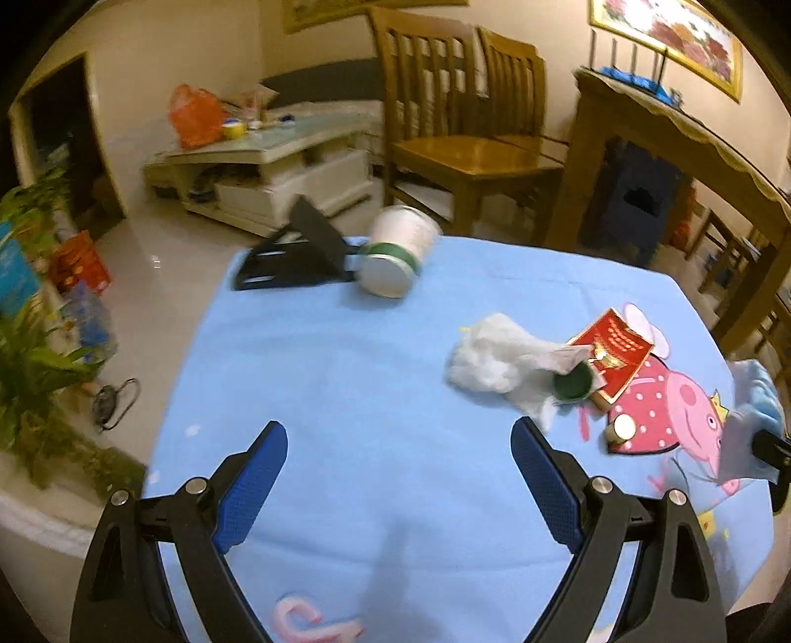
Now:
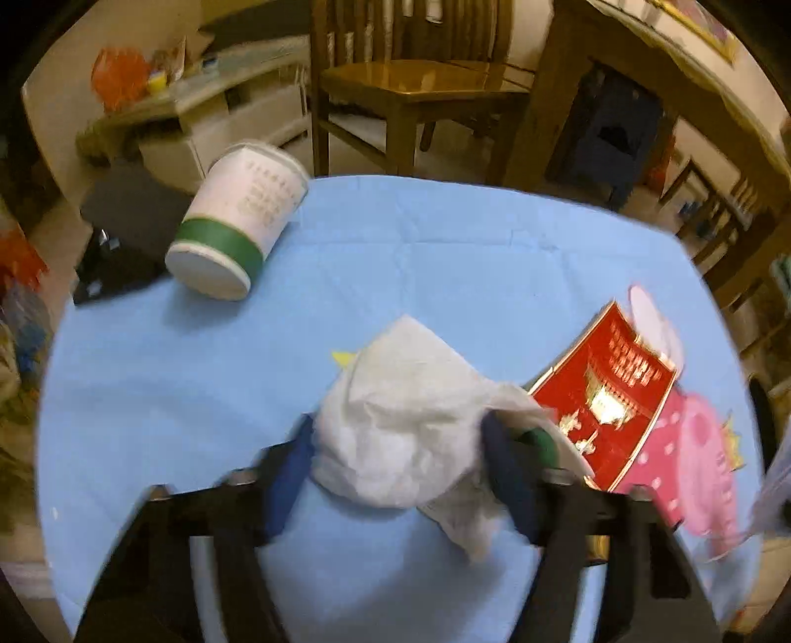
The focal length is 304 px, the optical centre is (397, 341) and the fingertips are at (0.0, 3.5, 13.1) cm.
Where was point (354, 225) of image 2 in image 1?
[461, 265]
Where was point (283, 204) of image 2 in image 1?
[431, 245]
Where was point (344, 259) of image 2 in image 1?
[459, 283]
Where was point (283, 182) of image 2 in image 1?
[429, 233]
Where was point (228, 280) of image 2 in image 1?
[399, 283]
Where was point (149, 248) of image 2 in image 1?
[329, 258]
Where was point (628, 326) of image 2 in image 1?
[622, 321]
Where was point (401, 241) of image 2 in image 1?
[488, 276]
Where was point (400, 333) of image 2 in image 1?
[495, 317]
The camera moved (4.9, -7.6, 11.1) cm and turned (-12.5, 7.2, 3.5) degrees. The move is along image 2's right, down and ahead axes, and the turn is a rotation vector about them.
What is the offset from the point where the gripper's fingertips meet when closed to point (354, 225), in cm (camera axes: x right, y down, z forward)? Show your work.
Match in image 1: (461, 265)
Lens distortion: too large to triangulate
Depth by eye ≈ 18.1 cm
Right of the camera ≈ -2.7 cm
Down from the camera ≈ -7.3 cm
From the fingertips = (right, down, depth) - fingertips = (-2.7, -7.3, 18.1) - (0.0, 3.5, 13.1) = (-2.7, -10.8, 5.0) cm
Between the fingers? no
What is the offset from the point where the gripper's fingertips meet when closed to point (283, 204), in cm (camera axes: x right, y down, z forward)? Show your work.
Match in image 1: (431, 245)
Lens distortion: too large to triangulate
Depth by eye ≈ 14.6 cm
Right of the camera ≈ -6.2 cm
Down from the camera ≈ -7.5 cm
From the fingertips = (right, down, depth) - fingertips = (-6.2, -7.5, 14.6) - (0.0, 3.5, 13.1) = (-6.2, -11.0, 1.5) cm
Between the fingers? no
